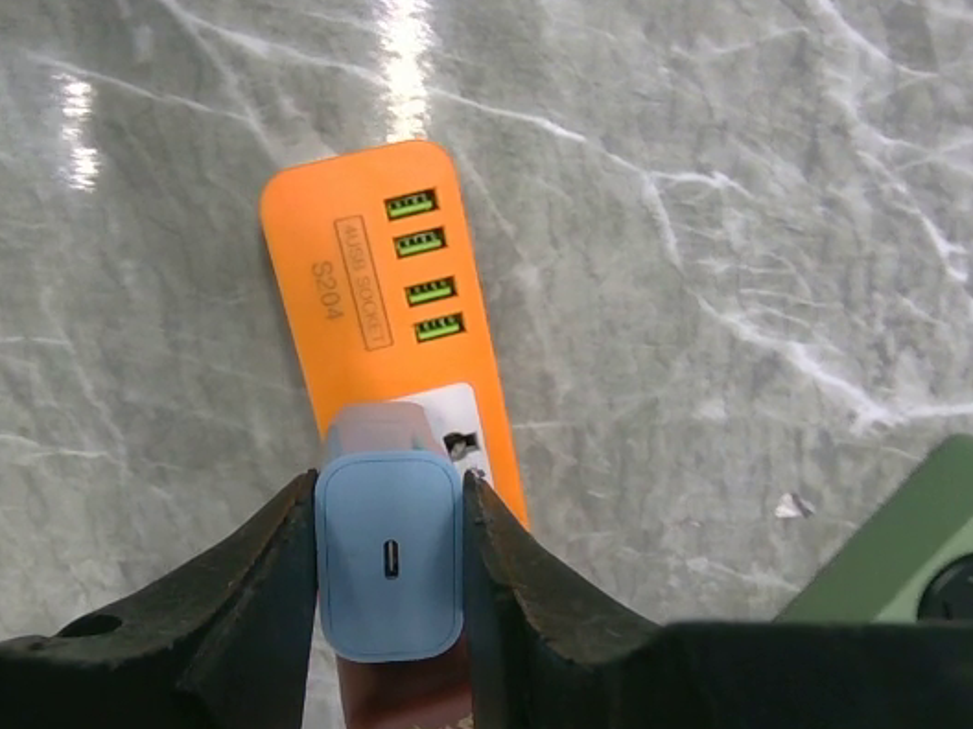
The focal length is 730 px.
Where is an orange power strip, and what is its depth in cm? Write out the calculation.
Pixel: (367, 227)
Edges: (302, 368), (487, 327)
Size in the image = √((487 − 302)² + (368 − 327)²) = 189 px
Physical size ≈ 4.7 cm
Distance from the camera = focal length × physical size ÷ size in the image = 730 × 4.7 ÷ 189 = 18.2 cm
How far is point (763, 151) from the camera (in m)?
0.21
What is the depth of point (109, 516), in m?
0.22
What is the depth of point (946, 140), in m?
0.22
